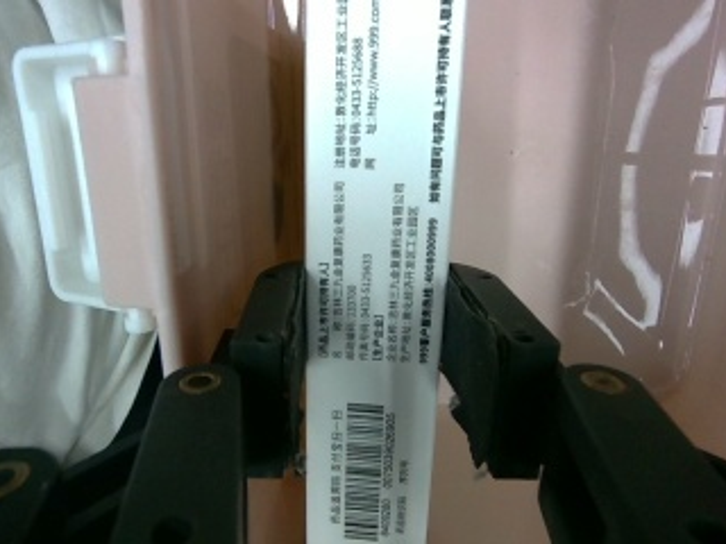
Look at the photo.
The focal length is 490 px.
Depth of the narrow white printed carton at 377,171 from the viewer, in cm? 8.1
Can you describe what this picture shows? A black two-jawed gripper holds a narrow white carton printed with Chinese text and a barcode above a pink plastic bin, with pale fabric on the left.
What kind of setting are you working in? Over a pink plastic bin beside pale fabric
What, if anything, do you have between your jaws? I'm holding a narrow white carton with dark printing on it.
Tell me the depth offset from the surface at 228,459 to the surface at 463,261. (Unit: cm) 13.9
Estimate depth: the surface at 418,304. (Unit: cm) 8.7
